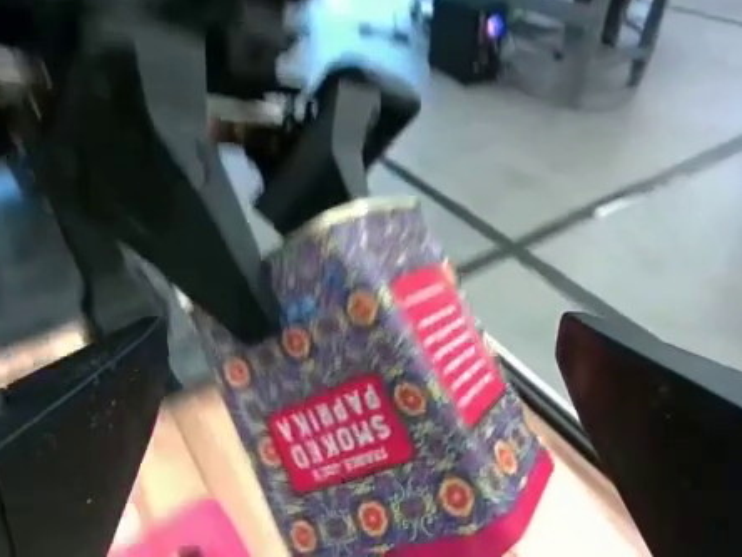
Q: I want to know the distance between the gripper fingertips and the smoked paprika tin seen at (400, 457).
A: 29 mm
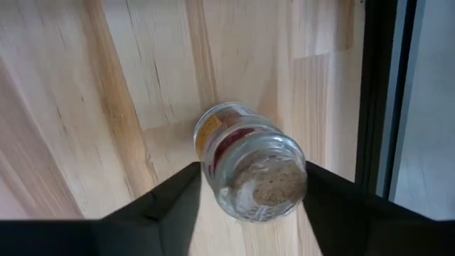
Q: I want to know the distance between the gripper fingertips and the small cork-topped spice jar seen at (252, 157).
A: 30 mm
